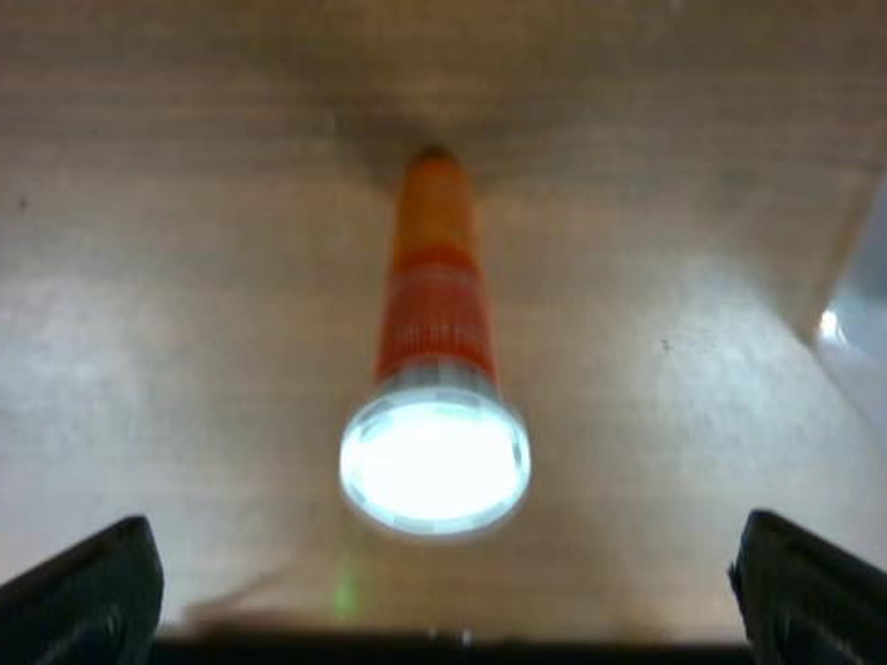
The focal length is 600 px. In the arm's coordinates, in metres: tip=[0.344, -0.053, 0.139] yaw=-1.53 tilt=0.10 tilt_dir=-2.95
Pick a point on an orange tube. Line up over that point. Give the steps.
Orange tube: pixel (435, 313)
Going straight down, the gripper lands at: (449, 460)
Offset right in the image ≈ -0.003 m
Offset up in the image ≈ 0.014 m
Image right, in the arm's axes = (cos(yaw), sin(yaw)) = (cos(-1.53), sin(-1.53)) = (0.041, -0.999)
Image up, in the arm's axes = (-sin(yaw), cos(yaw)) = (0.999, 0.041)
Move = offset right × image right + offset up × image up = -0.003 × (0.041, -0.999) + 0.014 × (0.999, 0.041) = (0.014, 0.004) m
Goal = tip + move = (0.344, -0.053) + (0.014, 0.004) = (0.358, -0.049) m
Length of the move = √(0.014² + 0.004²) = 0.015 m
Already lined up (within 0.02 m)? 0.015 < 0.02, so yes
